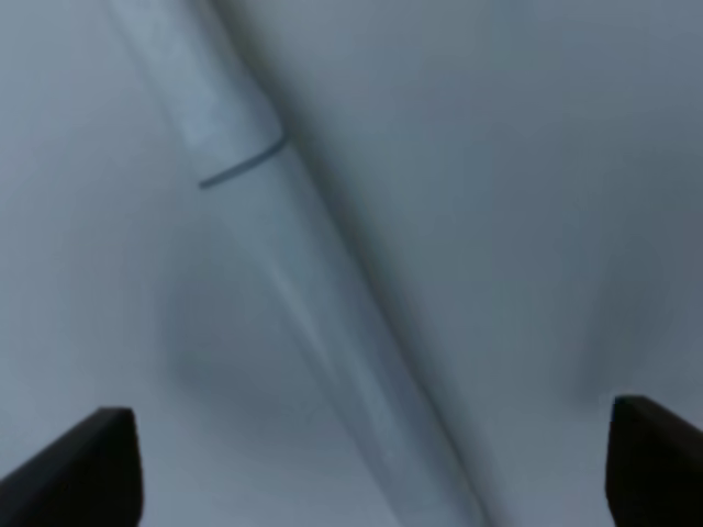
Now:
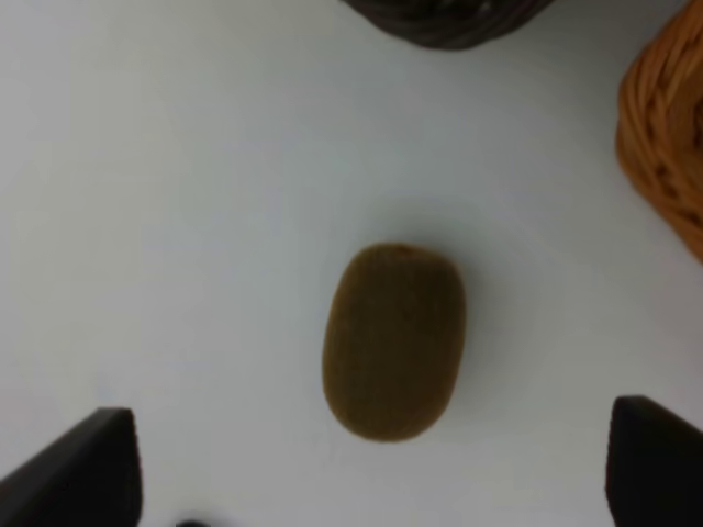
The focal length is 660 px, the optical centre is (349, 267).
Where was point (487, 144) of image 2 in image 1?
out of view
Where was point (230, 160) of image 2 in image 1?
out of view
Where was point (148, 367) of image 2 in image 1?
out of view
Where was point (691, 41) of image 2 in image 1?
out of view
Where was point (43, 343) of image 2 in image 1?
out of view
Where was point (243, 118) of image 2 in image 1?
out of view
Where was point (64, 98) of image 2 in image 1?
out of view
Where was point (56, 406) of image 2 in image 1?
out of view
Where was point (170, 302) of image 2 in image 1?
out of view
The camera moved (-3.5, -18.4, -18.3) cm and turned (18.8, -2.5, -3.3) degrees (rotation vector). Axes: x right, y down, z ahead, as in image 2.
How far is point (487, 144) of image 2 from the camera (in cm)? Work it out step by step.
Match in image 1: out of view, so can't triangulate
Depth ≈ 27.4 cm
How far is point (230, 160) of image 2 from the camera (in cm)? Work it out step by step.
Match in image 1: out of view, so can't triangulate
Depth ≈ 28.0 cm
